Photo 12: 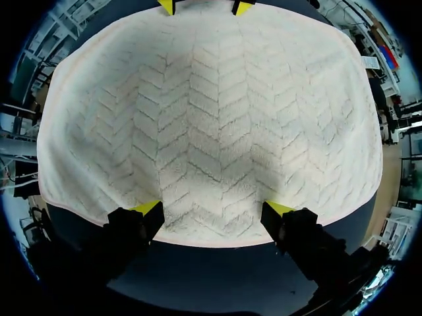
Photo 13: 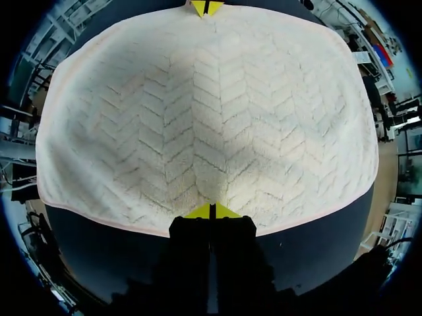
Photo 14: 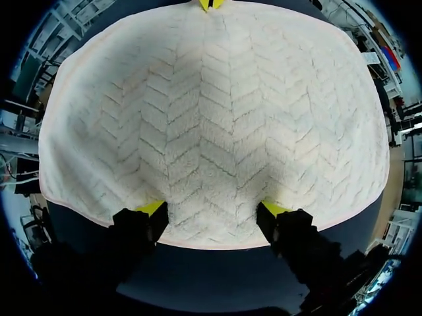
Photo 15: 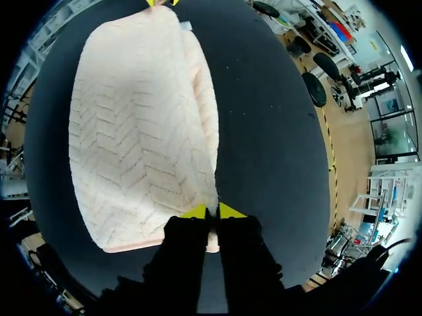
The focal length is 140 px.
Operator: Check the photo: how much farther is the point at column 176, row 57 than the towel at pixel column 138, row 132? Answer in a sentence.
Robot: The distance from the camera to the point at column 176, row 57 minus the distance to the towel at pixel column 138, row 132 comes out to 21 millimetres.
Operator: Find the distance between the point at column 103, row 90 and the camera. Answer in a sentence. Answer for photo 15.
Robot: The z-distance from the camera to the point at column 103, row 90 is 113 millimetres.
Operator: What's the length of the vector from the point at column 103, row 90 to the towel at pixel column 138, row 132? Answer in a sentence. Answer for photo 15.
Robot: The point at column 103, row 90 and the towel at pixel column 138, row 132 sit about 81 millimetres from each other.
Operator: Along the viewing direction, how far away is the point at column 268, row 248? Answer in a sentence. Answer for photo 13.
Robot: The picture puts the point at column 268, row 248 at a depth of 112 millimetres.
